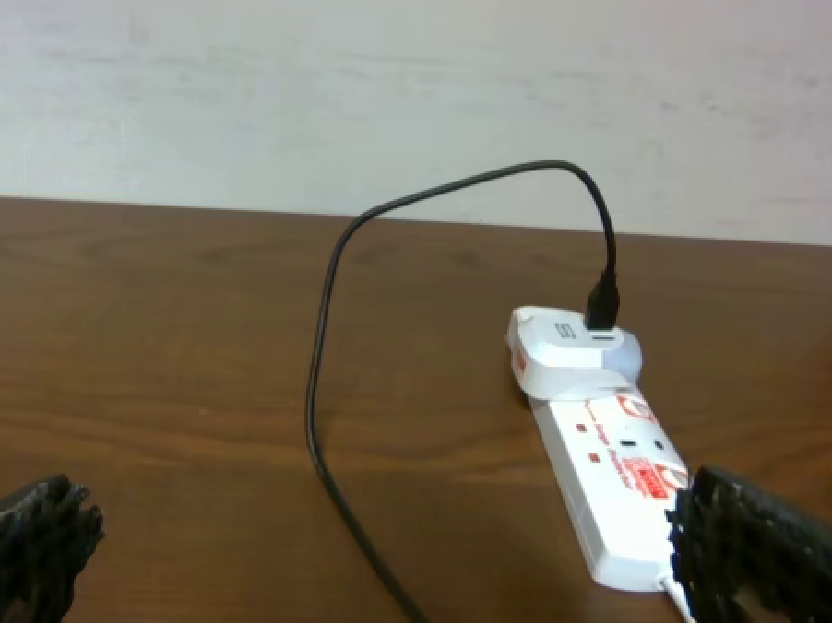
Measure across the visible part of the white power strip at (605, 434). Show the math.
True span ≈ 15.8 cm
Endpoints: (557, 309), (665, 590)
Apparent span = √((665 − 557)² + (590 − 309)²) = 301 px
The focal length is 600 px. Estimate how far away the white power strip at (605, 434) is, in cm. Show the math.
Depth = focal length × true span / apparent span = 600 × 15.8 / 301 = 31.5 cm
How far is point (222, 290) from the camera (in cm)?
47.0
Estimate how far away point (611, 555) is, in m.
0.260
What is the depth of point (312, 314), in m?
0.445
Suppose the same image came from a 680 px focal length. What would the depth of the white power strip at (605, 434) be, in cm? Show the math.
Depth = focal length × true span / apparent span = 680 × 15.8 / 301 = 35.7 cm
